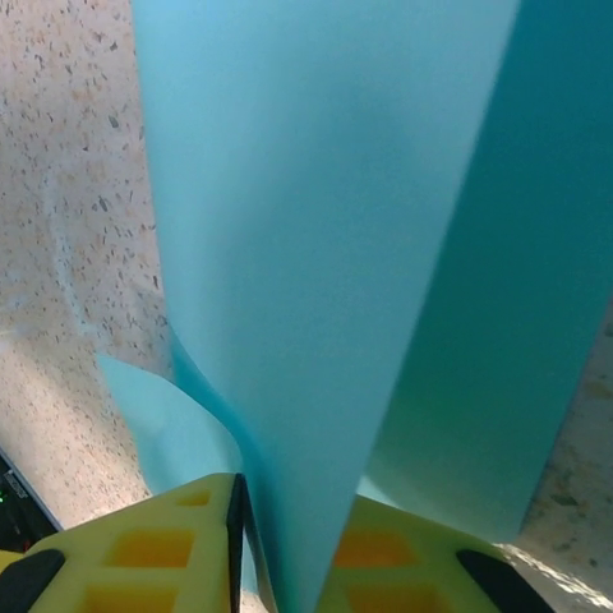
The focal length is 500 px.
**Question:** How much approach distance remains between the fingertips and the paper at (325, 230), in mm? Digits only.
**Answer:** 16

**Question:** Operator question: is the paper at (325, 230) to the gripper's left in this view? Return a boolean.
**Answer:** False

